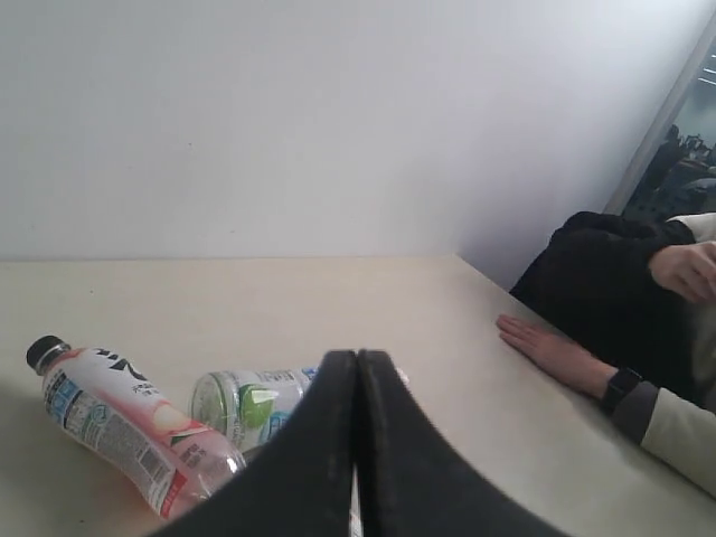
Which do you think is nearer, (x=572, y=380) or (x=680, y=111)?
(x=572, y=380)

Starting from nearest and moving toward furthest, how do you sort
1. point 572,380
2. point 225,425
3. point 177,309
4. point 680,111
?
1. point 225,425
2. point 177,309
3. point 572,380
4. point 680,111

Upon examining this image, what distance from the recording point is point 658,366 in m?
0.851

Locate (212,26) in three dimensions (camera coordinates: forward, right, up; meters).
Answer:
(0.618, -0.160, 0.242)

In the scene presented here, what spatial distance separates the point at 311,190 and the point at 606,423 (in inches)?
20.72

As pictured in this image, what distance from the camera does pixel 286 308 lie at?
73.8cm

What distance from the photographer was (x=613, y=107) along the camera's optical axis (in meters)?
1.218

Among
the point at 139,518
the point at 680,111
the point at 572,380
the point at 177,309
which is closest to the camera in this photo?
the point at 139,518

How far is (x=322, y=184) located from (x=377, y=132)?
0.117 m

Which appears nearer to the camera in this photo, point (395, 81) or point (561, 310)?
point (395, 81)

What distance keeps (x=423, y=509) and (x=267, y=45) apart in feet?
2.208

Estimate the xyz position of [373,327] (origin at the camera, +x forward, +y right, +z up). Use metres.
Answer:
(0.769, 0.024, -0.117)

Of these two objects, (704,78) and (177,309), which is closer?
(177,309)

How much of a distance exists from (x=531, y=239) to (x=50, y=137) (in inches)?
41.51

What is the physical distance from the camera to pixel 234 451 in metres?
0.414

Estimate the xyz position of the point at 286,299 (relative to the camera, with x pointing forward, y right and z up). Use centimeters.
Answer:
(75.9, -9.5, -7.7)

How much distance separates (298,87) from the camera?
28.50 inches

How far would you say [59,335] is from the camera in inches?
21.47

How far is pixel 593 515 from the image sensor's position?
0.578 metres

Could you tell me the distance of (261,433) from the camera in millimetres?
466

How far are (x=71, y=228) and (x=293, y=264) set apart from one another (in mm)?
322

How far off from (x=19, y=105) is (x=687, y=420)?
82.5 cm

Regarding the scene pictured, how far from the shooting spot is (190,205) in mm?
721
